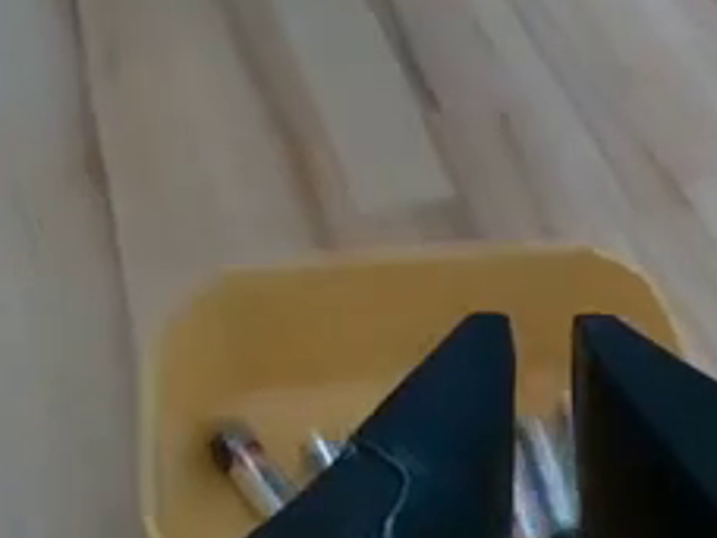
Euclidean distance the point at 130,64 to the yellow tray @ 360,350: 193 mm.
the point at 240,309 depth from viewpoint: 332 mm.
the yellow tray @ 360,350 distance from viewpoint: 351 mm.
distance the point at 240,309 to the point at 290,1: 220 mm.
camera range to the point at 250,215: 406 mm.
distance from camera to the point at 492,514: 70 mm.
estimated depth of the point at 130,64: 462 mm.
